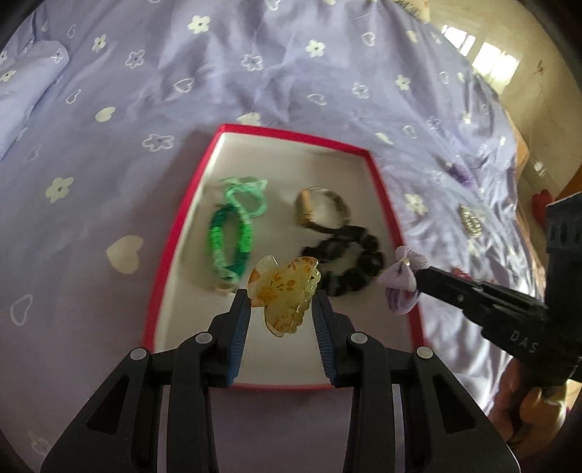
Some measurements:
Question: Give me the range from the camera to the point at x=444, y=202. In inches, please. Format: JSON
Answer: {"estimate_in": 12.4}

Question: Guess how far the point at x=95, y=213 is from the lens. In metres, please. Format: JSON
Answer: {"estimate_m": 0.167}

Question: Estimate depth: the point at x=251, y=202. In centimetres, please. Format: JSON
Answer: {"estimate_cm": 22.2}

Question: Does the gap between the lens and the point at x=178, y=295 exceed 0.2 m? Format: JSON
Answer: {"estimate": false}

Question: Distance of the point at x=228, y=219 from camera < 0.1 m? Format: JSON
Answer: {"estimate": false}

